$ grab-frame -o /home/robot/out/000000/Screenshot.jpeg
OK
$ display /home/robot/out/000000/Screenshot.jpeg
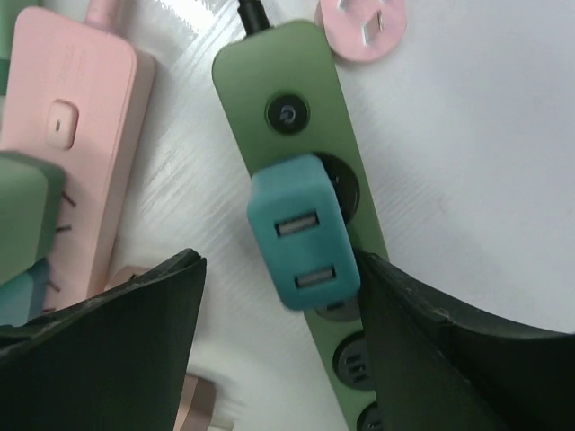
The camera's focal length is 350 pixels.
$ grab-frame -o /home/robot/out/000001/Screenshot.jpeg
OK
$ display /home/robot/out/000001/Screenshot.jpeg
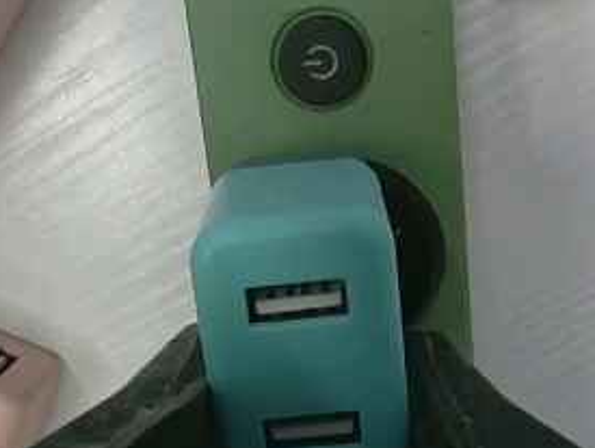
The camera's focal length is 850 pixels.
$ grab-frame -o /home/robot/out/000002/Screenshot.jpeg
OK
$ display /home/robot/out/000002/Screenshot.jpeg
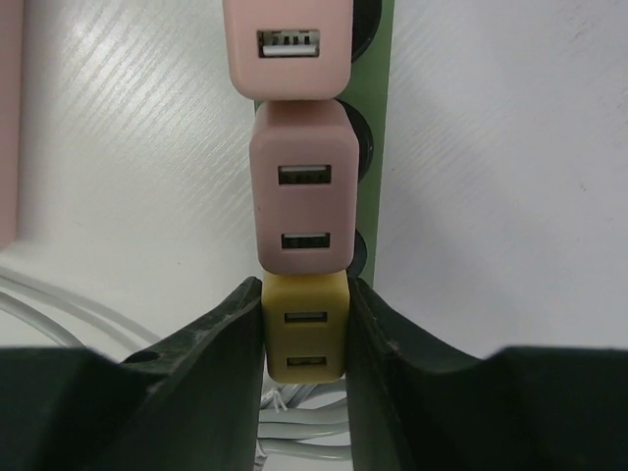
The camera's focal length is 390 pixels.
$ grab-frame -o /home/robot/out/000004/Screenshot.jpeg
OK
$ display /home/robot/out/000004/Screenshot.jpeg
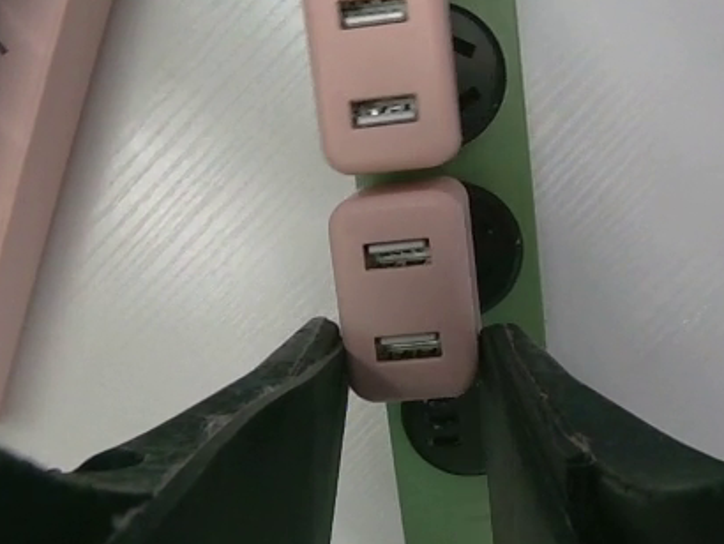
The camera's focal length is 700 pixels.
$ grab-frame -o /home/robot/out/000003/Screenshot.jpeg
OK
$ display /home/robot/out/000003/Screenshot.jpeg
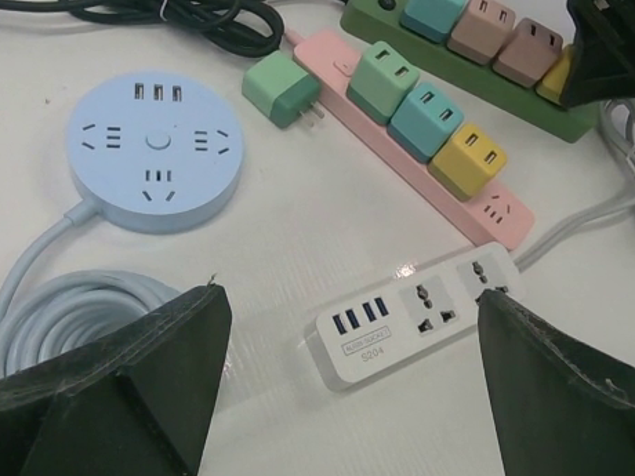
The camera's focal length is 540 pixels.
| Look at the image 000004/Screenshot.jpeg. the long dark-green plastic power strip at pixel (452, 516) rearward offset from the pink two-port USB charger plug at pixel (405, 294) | 6 cm |
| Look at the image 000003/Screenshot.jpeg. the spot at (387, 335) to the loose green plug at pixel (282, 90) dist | 19 cm |
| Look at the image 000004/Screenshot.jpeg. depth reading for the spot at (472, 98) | 17 cm |
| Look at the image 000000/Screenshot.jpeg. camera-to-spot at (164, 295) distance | 10 cm |
